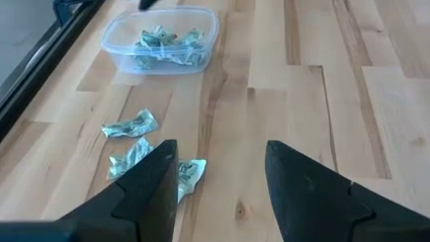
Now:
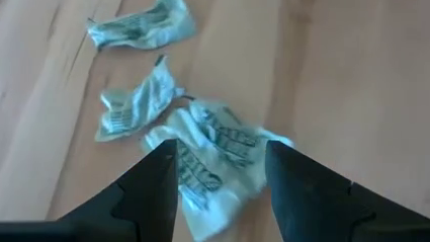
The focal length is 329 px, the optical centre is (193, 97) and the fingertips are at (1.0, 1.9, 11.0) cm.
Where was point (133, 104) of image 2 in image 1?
[127, 158]
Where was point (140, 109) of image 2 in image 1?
[131, 159]
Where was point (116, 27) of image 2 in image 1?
[117, 127]
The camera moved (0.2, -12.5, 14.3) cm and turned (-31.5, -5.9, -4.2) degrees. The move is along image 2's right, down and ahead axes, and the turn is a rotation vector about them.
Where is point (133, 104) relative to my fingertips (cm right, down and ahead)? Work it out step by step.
Match in image 1: (127, 158)
Lens distortion: small
Corrected for the turn = (127, 158) rotated by (31.5, 5.9, 4.2) degrees = (162, -33)
Disparity in y = -33 - 104 = -137 px
Pixels from centre = -33 - 97 = -130 px
Depth = (focal length × move down - pixels from centre × move ahead) / disparity = (329 × (-12.5) - (-130) × 14.3) / (-137) = (-4112.5 - (-1859)) / (-137) = -2253.5 / (-137) = 16.4 cm
Right of the camera = (x - centre x) × depth / focal length = (133 - 193) × 16.4 / 329 = -3.0 cm
Down from the camera = (y - centre y) × depth / focal length = (104 - 97) × 16.4 / 329 = 0.3 cm
Offset = (right, down, depth) - fingertips = (-3.0, 0.3, 16.4) - (1.0, 1.9, 11.0) = (-4.0, -1.6, 5.4) cm
Would the fingertips close on that exact spot? no
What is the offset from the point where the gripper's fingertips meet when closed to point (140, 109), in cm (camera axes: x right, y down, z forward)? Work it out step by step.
Match in image 1: (131, 159)
Lens distortion: small
Corrected for the turn = (131, 159) rotated by (31.5, 5.9, 4.2) degrees = (166, -32)
Disparity in y = -32 - 109 = -141 px
Pixels from centre = -32 - 97 = -129 px
Depth = (focal length × move down - pixels from centre × move ahead) / disparity = (329 × (-12.5) - (-129) × 14.3) / (-141) = (-4112.5 - (-1844.7)) / (-141) = -2267.8 / (-141) = 16.1 cm
Right of the camera = (x - centre x) × depth / focal length = (140 - 193) × 16.1 / 329 = -2.6 cm
Down from the camera = (y - centre y) × depth / focal length = (109 - 97) × 16.1 / 329 = 0.6 cm
Offset = (right, down, depth) - fingertips = (-2.6, 0.6, 16.1) - (1.0, 1.9, 11.0) = (-3.6, -1.3, 5.1) cm
Would the fingertips close on that exact spot? no
